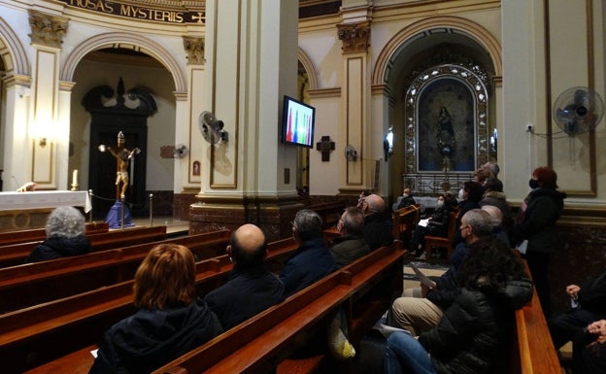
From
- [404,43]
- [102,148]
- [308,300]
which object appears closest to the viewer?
[308,300]

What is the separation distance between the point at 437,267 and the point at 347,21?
7038 millimetres

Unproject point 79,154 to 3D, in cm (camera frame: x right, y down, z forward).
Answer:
(-673, -96, 1255)

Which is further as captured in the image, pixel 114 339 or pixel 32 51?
pixel 32 51

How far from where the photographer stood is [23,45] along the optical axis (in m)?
9.42

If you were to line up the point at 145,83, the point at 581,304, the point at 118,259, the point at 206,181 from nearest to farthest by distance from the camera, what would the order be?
the point at 581,304
the point at 118,259
the point at 206,181
the point at 145,83

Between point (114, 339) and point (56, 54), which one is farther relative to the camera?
point (56, 54)

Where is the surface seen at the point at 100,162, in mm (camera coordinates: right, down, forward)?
(-6218, -746, 12820)

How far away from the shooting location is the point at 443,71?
11.5 m

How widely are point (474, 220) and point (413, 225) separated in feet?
17.8

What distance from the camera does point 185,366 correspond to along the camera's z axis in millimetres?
1360

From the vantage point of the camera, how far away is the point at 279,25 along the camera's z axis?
219 inches

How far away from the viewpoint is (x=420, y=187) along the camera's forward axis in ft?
38.1

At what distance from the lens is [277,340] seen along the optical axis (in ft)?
5.54

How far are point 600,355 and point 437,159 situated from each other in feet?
32.4

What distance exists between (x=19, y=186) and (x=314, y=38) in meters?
8.03

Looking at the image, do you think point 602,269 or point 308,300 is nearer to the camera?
point 308,300

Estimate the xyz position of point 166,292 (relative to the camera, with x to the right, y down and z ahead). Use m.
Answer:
(-0.53, 0.41, 1.61)

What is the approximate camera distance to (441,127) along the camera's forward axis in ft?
38.1

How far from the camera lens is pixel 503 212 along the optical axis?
3.89m

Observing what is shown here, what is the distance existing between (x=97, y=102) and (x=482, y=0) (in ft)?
36.1

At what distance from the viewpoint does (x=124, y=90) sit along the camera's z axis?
517 inches

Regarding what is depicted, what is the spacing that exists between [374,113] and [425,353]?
888cm
